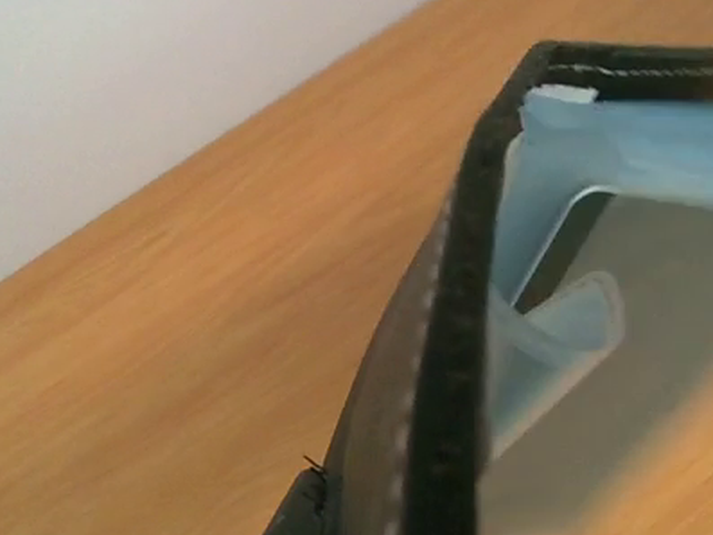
Query: Which is nearer to the camera, would you say: the spot at (252, 415) or the spot at (322, 69)?
Result: the spot at (252, 415)
Query: Quick one: depth of the spot at (333, 320)? Measure in centimeters.
Result: 45.4 centimeters
Query: Using depth, how far is the spot at (333, 320) from the spot at (193, 2)? Measure in centimeters.
Result: 26.9 centimeters
Query: What's the depth to the spot at (320, 370)? Measure in centimeters.
Result: 43.5 centimeters
Query: What's nearer the camera in this picture, the spot at (193, 2) or the spot at (255, 422)?
Result: the spot at (255, 422)
Query: What's the distance to the spot at (63, 18) from the camera position? Measure in centimeters.
Result: 49.0 centimeters
